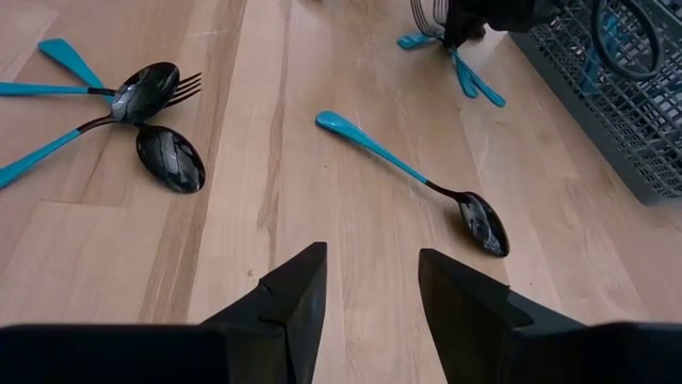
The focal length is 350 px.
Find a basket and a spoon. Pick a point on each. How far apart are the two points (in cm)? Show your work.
Basket: pixel (626, 111), depth ≈ 38.8 cm
Spoon: pixel (484, 224), depth ≈ 28.2 cm
Gap in the image plane ≈ 23.7 cm
Depth gap = 38.8 − 28.2 = 10.6 cm
Straight-line distance = √(gap in the image plane² + depth gap²) = √(23.7² + 10.6²) = 26.0 cm
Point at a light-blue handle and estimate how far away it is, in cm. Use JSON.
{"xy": [330, 121], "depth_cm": 29.7}
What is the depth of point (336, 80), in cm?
33.8
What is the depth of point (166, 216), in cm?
22.1
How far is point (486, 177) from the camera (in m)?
0.332
